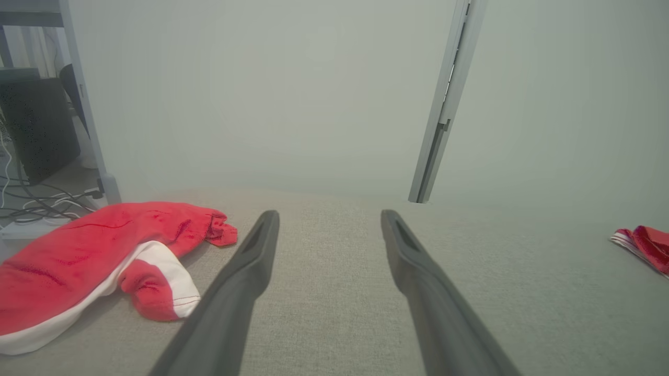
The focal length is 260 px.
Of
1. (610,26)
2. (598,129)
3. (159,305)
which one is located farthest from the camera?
(598,129)

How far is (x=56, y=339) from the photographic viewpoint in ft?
0.651

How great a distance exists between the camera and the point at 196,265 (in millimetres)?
284

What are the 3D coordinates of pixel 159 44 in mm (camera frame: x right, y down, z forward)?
(-442, -393, 630)

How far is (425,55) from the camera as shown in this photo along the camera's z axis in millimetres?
647

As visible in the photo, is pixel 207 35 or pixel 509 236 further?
pixel 207 35

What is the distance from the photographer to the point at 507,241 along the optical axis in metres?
0.392

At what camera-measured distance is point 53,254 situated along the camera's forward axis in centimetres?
24.2

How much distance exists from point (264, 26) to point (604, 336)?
2.657ft

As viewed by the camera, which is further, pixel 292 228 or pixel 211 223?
pixel 292 228

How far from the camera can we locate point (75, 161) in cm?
155.6

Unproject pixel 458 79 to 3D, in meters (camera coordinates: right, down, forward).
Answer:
(0.330, -0.319, 0.672)

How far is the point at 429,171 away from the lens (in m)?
0.785

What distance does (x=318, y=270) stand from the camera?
292mm

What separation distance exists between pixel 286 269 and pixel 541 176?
856 millimetres

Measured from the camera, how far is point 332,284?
275 mm

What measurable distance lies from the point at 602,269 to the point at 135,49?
105.4 cm

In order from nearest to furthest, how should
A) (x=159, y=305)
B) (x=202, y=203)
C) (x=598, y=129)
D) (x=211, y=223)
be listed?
(x=159, y=305)
(x=211, y=223)
(x=202, y=203)
(x=598, y=129)

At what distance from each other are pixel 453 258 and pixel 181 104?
757 mm

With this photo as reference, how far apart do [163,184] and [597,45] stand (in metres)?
1.268

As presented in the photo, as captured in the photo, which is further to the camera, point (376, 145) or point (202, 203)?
point (376, 145)

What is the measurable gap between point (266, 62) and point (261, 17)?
0.100 meters

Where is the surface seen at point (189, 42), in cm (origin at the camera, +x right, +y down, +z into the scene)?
(-36.2, -39.6, 62.9)
